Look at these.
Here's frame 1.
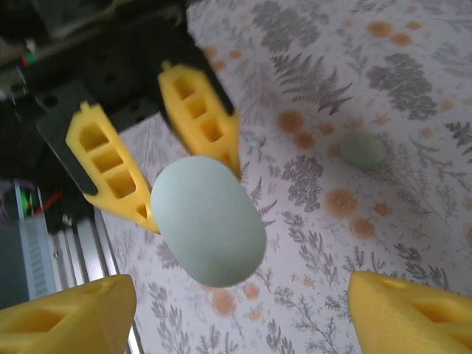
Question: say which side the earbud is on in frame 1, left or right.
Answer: right

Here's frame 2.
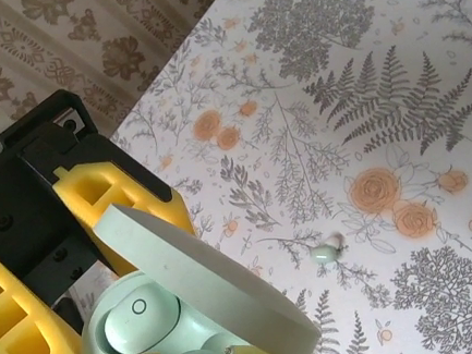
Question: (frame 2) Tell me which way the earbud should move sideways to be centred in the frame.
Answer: right

